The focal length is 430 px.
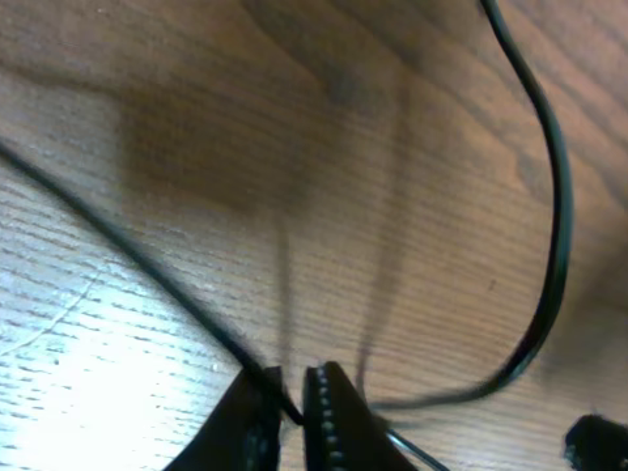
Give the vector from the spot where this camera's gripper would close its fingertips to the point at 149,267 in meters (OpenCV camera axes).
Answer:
(-0.043, -0.024, 0.028)

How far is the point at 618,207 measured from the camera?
181mm

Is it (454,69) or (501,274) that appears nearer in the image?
(454,69)

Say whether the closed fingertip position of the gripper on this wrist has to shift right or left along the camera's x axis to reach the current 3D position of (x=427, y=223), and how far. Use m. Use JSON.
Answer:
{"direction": "right", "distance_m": 0.045}

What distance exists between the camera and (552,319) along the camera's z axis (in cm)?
18.6

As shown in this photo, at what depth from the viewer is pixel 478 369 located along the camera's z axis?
17.9 cm

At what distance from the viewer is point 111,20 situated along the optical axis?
10.4 cm

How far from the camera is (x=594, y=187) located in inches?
6.85

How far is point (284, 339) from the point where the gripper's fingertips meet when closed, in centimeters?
5.0

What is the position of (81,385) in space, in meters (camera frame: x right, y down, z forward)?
(-0.071, 0.046, 0.125)

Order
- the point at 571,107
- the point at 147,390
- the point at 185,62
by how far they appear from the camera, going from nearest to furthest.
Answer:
the point at 185,62 → the point at 147,390 → the point at 571,107

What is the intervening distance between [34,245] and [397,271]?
0.373 ft

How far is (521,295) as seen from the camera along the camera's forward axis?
0.176 meters

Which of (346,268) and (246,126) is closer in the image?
(246,126)

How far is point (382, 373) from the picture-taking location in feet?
0.533

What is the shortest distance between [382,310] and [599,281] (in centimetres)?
10.5

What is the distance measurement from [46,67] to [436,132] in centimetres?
11.5

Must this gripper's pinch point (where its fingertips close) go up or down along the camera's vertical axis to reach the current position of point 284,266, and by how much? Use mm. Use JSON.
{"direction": "up", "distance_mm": 24}

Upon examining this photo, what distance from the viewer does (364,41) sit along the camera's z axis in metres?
0.127

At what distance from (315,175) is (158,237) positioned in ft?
0.167

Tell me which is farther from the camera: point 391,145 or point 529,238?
point 529,238

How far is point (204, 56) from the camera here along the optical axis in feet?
0.373

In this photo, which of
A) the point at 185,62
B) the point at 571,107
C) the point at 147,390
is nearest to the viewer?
the point at 185,62

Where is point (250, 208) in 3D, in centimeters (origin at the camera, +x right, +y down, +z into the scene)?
(-1.9, -0.8, 12.9)

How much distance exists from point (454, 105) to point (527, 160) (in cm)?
3.9

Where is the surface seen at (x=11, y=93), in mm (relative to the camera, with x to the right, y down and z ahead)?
(-75, -35, 101)
